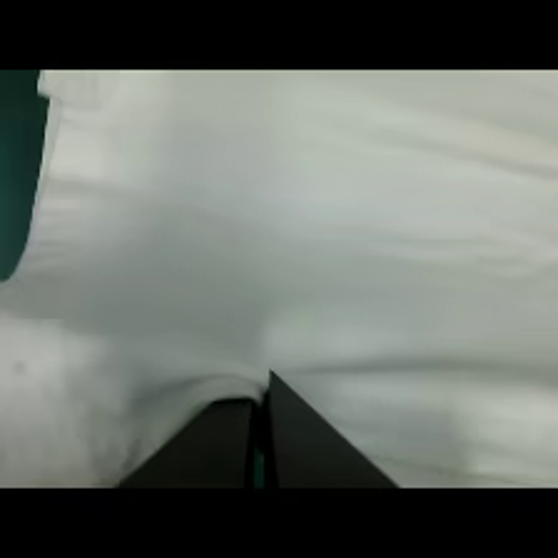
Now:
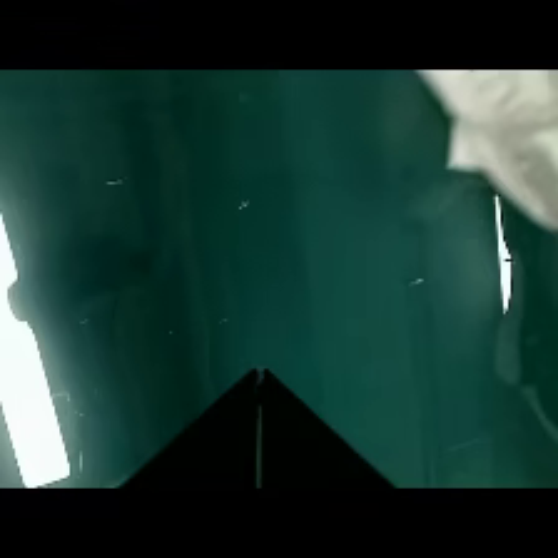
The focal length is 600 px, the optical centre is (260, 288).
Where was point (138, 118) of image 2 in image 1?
out of view
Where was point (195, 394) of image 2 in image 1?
out of view
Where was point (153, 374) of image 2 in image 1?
out of view
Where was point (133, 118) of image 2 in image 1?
out of view
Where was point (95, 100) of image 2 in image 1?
out of view
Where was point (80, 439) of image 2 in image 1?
out of view
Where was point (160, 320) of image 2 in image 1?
out of view
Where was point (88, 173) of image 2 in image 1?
out of view
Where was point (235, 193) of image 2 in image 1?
out of view
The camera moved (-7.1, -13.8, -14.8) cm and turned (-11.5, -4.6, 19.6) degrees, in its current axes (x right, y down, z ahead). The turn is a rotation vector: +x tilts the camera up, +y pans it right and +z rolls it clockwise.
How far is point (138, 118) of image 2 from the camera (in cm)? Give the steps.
In image 1: out of view, so can't triangulate
Estimated depth ≈ 34.7 cm
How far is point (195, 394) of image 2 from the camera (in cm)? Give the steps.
In image 1: out of view, so can't triangulate
Estimated depth ≈ 38.6 cm
